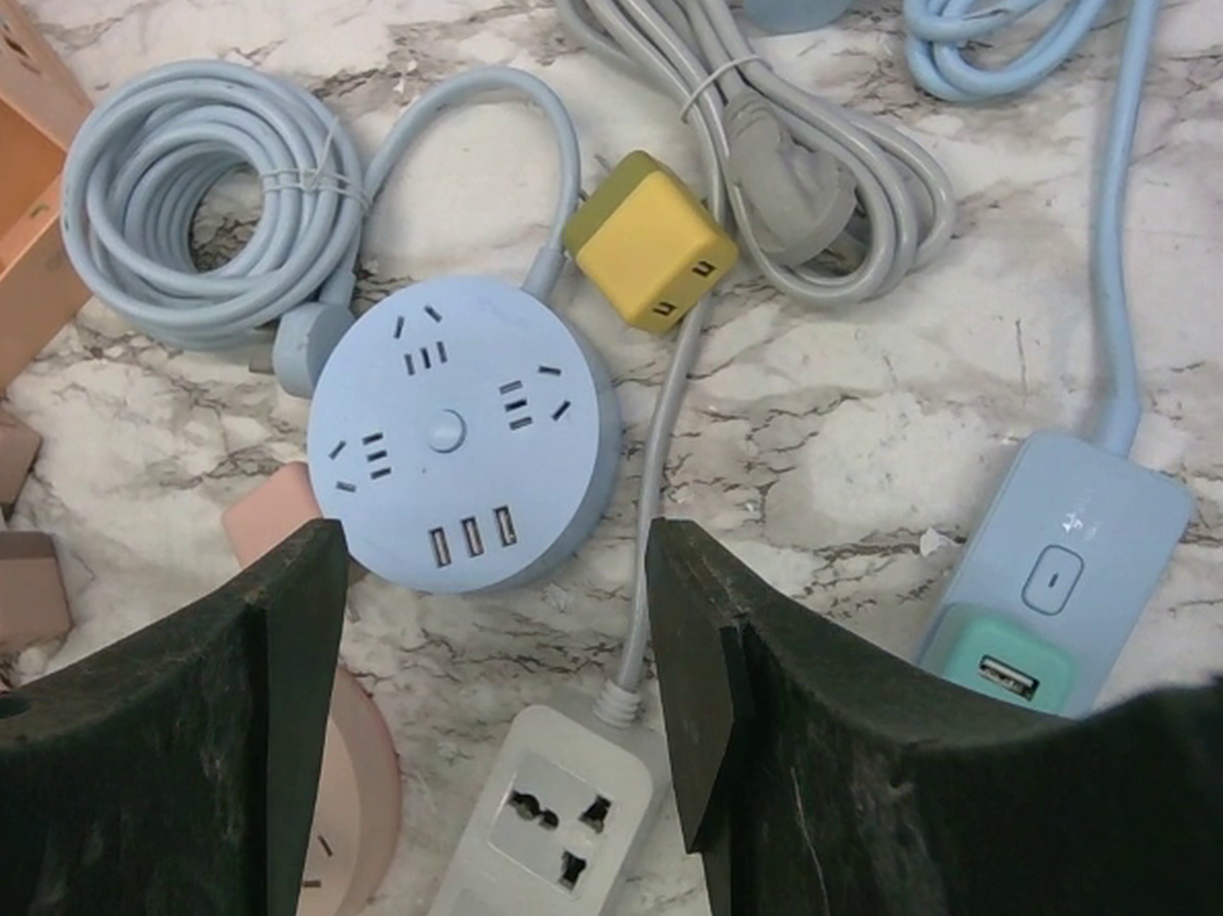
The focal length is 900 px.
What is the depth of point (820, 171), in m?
0.259
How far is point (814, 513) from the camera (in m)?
0.287
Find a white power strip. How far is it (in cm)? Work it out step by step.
Position in the image: (579, 783)
Opposite edges: (482, 796), (626, 862)
Span in the image = sqrt((626 - 482)^2 + (862 - 796)^2) = 158 px
Physical span ≈ 4.8 cm
Distance from the camera = focal length * physical span / span in the image = 900 * 4.8 / 158 = 27.3 cm
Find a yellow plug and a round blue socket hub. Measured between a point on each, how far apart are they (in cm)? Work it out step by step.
Yellow plug: pixel (645, 237), depth ≈ 28.1 cm
Round blue socket hub: pixel (464, 412), depth ≈ 30.0 cm
Difference across the image ≈ 8.0 cm
Depth difference = 30.0 - 28.1 = 1.9 cm
Total distance = sqrt(difference across the image^2 + depth difference^2) = sqrt(8.0^2 + 1.9^2) = 8.2 cm
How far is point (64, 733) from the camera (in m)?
0.063
